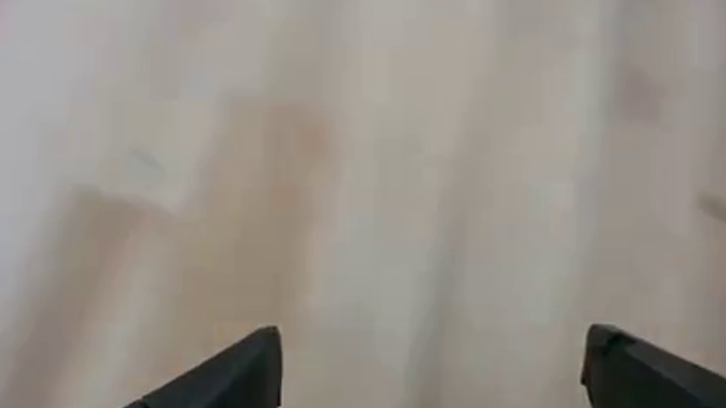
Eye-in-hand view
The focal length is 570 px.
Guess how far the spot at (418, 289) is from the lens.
Approximately 19.7 centimetres.

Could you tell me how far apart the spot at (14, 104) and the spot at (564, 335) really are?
Approximately 21.2 centimetres.

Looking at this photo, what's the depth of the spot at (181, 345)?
Approximately 18.6 centimetres.

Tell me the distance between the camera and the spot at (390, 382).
Approximately 18.7 centimetres.

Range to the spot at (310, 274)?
Approximately 19.6 centimetres.

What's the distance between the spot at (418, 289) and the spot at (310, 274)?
Approximately 3.8 centimetres.

